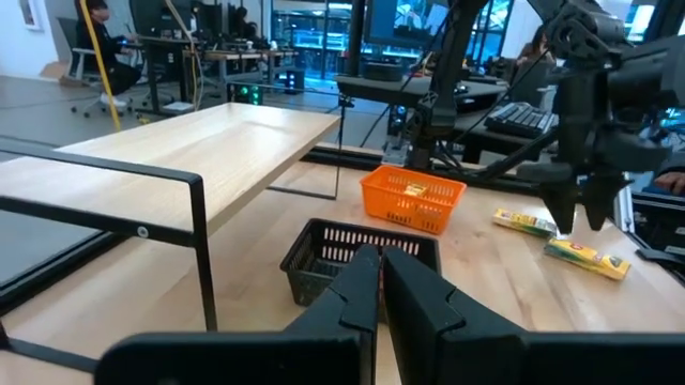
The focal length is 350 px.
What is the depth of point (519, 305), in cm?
39.9
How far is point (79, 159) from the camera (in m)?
0.21
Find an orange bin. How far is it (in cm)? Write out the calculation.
Pixel: (420, 210)
Edges: (362, 186), (452, 209)
Apparent span = sqrt((452 - 362)**2 + (209 - 186)**2) = 93 px
Actual span ~ 14.3 cm
Depth = focal length * actual span / apparent span = 350 * 14.3 / 93 = 53.8 cm
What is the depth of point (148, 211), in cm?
22.6
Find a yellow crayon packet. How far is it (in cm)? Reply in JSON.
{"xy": [607, 265], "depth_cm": 46.1}
